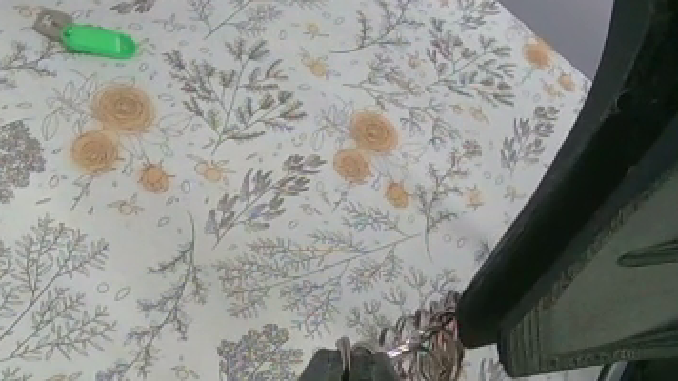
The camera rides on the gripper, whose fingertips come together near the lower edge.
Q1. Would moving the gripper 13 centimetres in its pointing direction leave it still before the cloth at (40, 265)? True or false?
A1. True

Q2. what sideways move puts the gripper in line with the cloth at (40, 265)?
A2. 6.9 inches to the left

